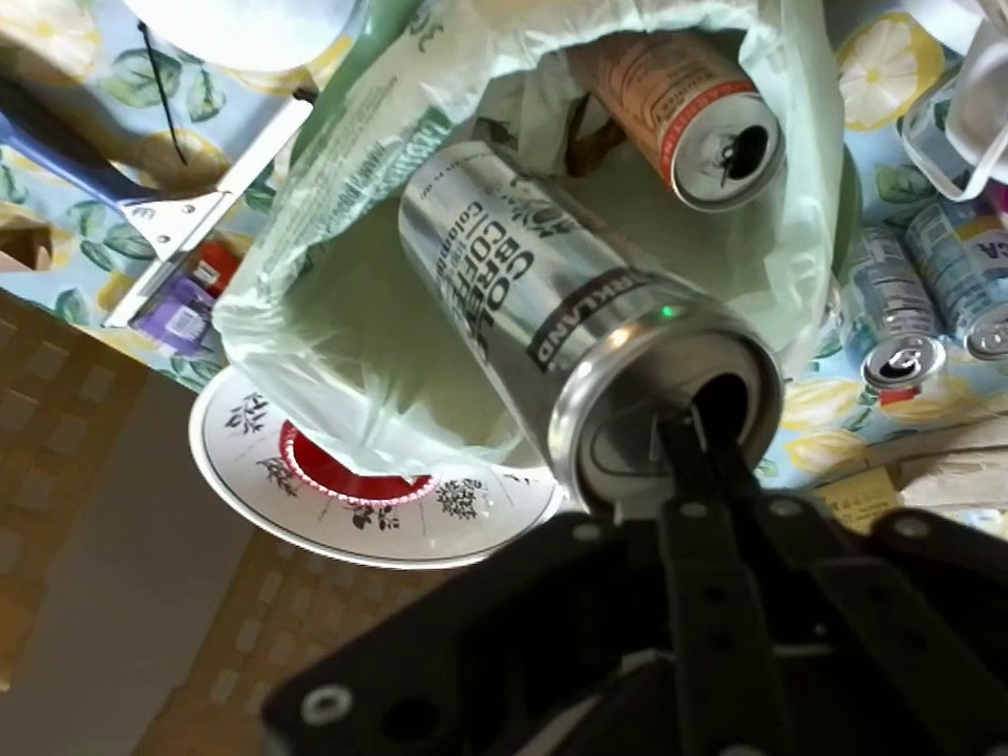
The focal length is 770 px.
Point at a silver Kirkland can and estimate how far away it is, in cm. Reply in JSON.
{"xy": [605, 344], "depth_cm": 16.6}
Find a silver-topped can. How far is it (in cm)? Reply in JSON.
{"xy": [889, 321], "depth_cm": 50.6}
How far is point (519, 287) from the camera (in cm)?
19.4
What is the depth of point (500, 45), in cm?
28.0
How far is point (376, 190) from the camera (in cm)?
32.1
